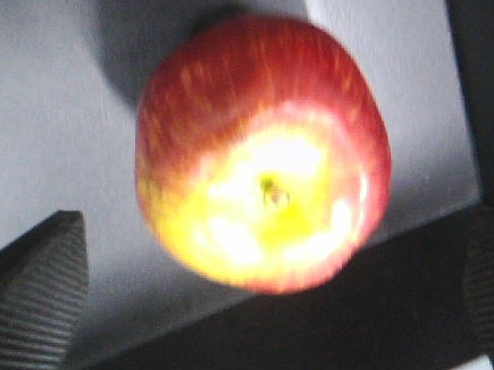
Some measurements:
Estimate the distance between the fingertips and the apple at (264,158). Something like 22 mm.
